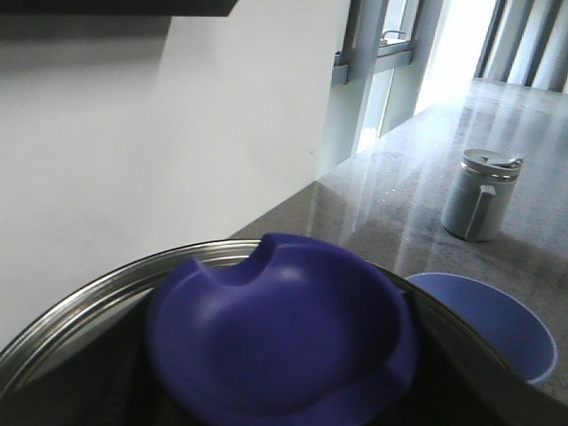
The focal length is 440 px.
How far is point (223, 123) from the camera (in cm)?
50.6
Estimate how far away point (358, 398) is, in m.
0.083
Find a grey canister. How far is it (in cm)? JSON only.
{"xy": [484, 184], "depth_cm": 63.8}
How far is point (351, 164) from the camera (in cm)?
90.6
